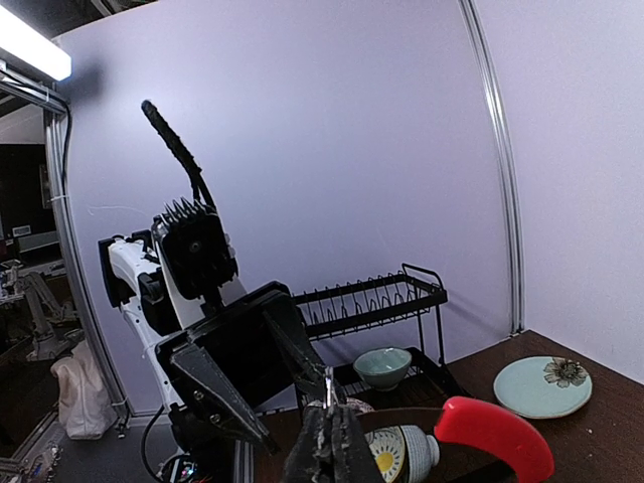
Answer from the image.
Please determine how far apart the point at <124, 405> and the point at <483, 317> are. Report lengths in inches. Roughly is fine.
around 36 inches
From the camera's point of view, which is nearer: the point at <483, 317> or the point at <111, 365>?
the point at <111, 365>
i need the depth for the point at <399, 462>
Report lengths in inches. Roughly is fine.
around 14 inches
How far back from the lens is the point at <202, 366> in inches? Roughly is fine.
around 7 inches
